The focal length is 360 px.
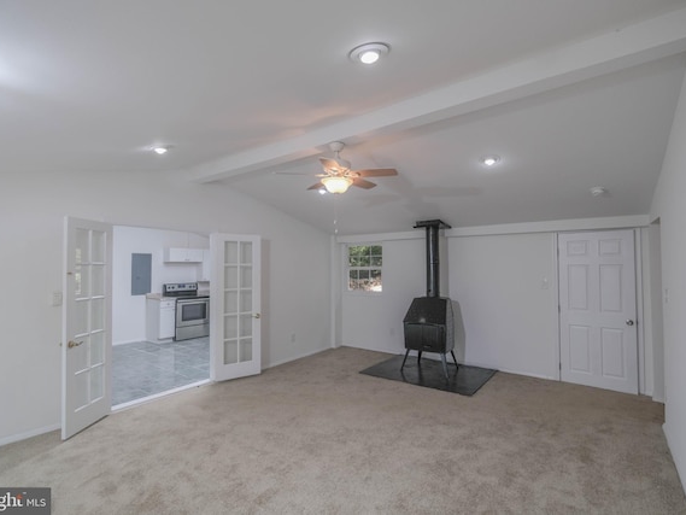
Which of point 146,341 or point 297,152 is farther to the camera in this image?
point 146,341

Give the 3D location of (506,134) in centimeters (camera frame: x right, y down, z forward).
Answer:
(134, -100, 293)

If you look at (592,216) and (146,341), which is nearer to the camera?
(592,216)

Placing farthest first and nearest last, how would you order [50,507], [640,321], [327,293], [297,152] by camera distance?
[327,293] > [640,321] > [297,152] > [50,507]

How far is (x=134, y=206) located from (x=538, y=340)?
208 inches

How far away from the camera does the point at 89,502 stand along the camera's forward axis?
2.39 meters

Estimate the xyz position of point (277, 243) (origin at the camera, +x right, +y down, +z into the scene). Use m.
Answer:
(-1.01, -0.22, 5.68)

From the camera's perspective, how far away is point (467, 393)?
13.8 feet

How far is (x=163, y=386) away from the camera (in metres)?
4.66

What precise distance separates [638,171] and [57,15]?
13.6 ft

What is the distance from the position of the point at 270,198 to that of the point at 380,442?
11.5 feet

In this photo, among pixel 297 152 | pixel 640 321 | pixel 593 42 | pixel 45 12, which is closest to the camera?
pixel 45 12

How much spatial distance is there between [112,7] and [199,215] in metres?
3.45

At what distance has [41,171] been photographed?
11.4 ft

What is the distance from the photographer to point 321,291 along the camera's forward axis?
654cm

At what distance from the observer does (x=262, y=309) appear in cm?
541

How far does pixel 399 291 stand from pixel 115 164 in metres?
4.34

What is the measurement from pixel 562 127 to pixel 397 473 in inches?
113

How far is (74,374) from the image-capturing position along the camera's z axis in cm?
330

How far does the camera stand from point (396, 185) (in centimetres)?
422

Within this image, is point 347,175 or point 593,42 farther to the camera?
point 347,175

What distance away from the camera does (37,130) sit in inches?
96.2

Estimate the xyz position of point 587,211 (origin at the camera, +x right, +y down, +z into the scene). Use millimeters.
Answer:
(2906, -543, 4229)
